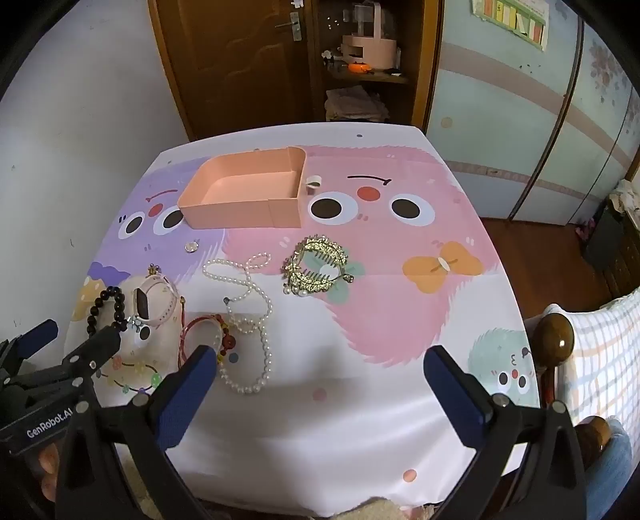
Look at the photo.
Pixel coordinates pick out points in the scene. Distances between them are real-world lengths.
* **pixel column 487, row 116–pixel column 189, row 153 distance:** 1073 mm
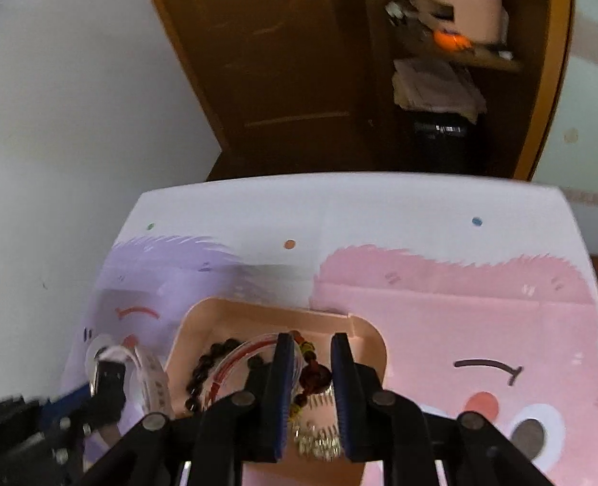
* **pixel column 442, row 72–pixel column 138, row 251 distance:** 1072 mm
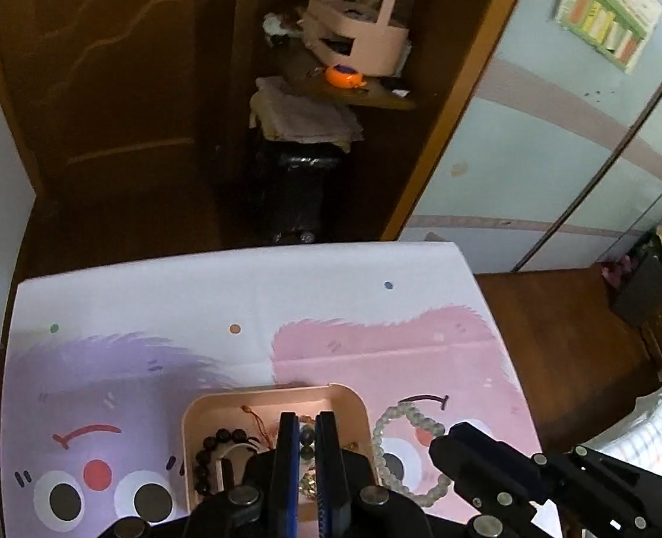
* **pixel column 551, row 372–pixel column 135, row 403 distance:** 1566 mm
